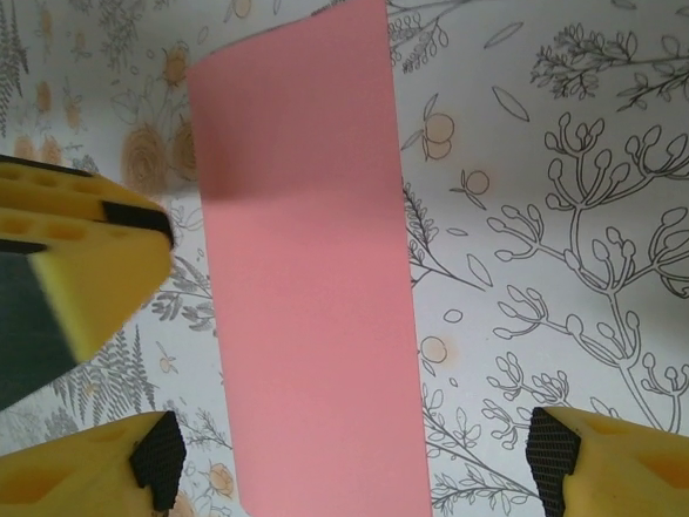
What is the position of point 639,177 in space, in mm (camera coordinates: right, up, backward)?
(71, 20, -109)

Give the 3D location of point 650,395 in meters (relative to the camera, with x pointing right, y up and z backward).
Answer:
(0.077, -0.035, -0.114)

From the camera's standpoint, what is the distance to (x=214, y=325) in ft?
0.705

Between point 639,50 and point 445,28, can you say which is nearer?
point 639,50

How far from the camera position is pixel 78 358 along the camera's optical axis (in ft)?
0.417

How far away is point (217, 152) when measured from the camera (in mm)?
198

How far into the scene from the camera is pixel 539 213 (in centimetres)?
12.4

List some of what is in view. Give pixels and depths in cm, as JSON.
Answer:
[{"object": "paper", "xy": [312, 304], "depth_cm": 17.7}]

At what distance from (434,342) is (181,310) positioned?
0.451 ft

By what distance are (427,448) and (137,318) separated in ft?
0.583

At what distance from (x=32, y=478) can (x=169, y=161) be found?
0.565 feet

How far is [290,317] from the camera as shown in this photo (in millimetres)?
185

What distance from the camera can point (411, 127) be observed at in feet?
0.468

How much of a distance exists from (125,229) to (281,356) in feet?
0.273

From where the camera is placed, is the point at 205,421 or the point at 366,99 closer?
the point at 366,99

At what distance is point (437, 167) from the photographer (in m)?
0.140

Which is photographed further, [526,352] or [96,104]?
[96,104]

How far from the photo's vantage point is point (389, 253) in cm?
15.4
